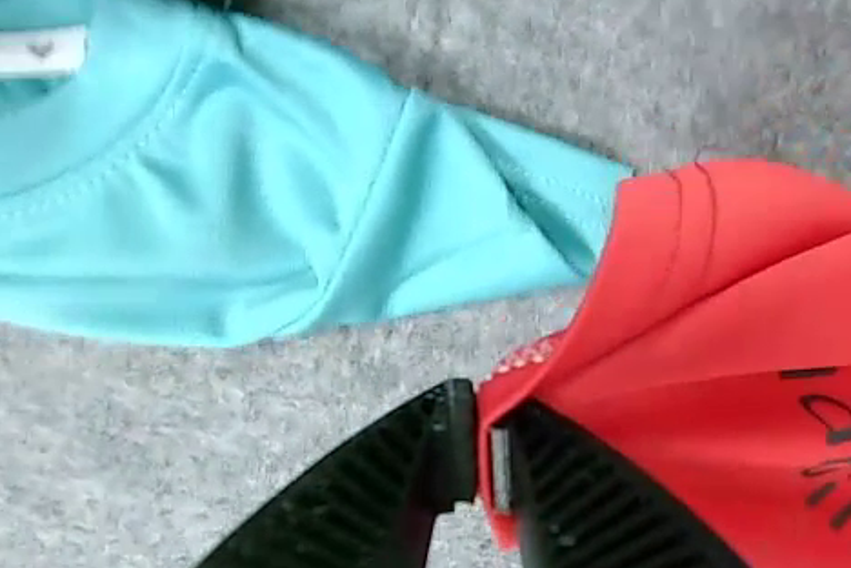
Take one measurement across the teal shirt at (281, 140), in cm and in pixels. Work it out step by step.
Actual span ≈ 7.6 cm
Endpoints: (260, 337), (294, 33)
Span in the image = √((294 − 260)² + (337 − 33)²) = 306 px
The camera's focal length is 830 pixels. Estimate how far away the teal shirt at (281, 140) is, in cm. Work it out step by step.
Distance from the camera = focal length × actual span / span in the image = 830 × 7.6 / 306 = 20.6 cm
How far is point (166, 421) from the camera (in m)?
0.244
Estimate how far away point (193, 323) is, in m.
0.208
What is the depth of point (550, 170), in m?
0.205
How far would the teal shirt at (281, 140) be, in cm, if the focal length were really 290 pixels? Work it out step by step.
Distance from the camera = focal length × actual span / span in the image = 290 × 7.6 / 306 = 7.2 cm
